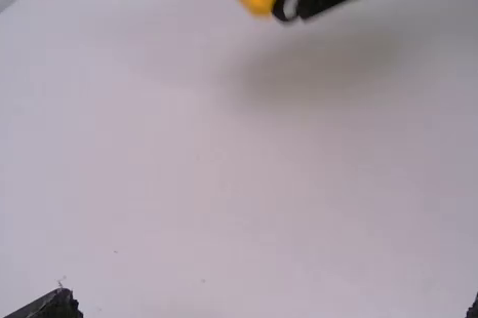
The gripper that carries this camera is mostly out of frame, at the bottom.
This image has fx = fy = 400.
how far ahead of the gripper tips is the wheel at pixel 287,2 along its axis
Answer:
0.193 m
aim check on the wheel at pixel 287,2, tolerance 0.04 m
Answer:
no
